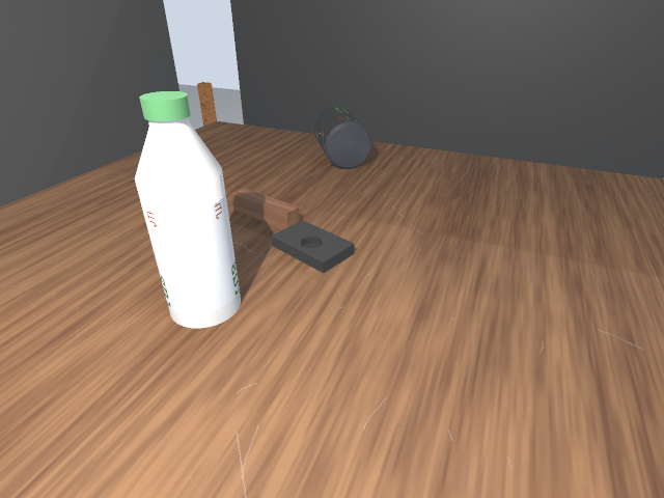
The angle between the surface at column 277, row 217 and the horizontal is 89 deg.
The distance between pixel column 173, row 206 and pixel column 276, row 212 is 0.20 m.
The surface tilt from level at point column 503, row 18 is 90 deg.
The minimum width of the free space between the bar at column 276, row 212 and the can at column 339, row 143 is 0.16 m.
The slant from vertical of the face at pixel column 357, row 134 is 0 deg.
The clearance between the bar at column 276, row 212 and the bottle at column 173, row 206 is 0.12 m.
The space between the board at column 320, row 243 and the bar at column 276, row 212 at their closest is 0.01 m.
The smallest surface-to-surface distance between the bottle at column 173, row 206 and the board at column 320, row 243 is 0.08 m.
